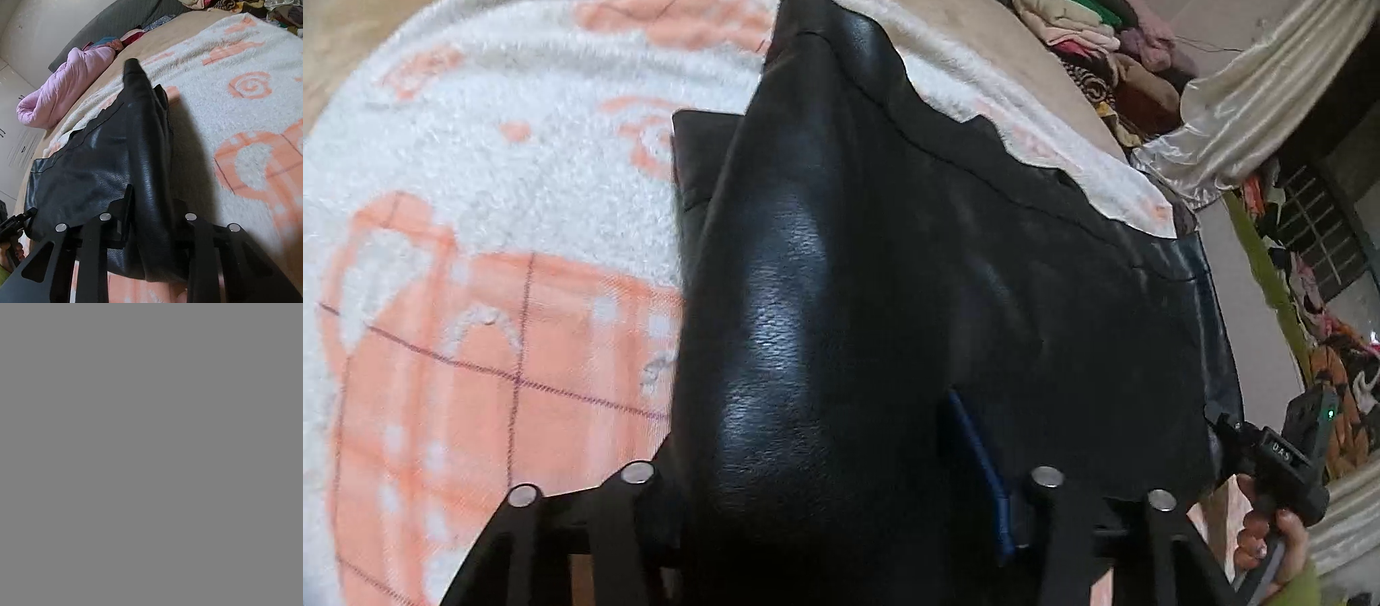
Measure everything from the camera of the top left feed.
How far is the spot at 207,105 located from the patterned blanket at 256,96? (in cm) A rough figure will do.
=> It's about 7 centimetres.
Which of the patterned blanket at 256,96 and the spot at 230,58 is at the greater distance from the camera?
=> I'd go with the spot at 230,58.
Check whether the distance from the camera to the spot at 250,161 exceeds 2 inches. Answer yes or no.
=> yes
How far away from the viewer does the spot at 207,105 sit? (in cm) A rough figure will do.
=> I'd say 18 centimetres.
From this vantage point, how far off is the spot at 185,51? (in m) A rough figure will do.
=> Depth: 0.28 metres.
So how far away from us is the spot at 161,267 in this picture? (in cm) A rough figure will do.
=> The depth is 7 centimetres.
